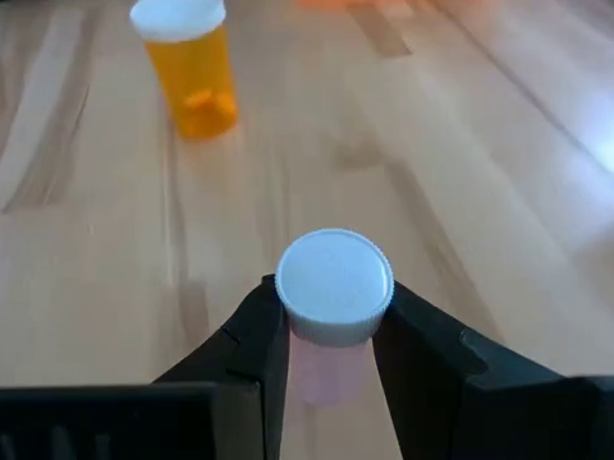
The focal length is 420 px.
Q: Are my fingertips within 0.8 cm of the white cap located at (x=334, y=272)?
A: No
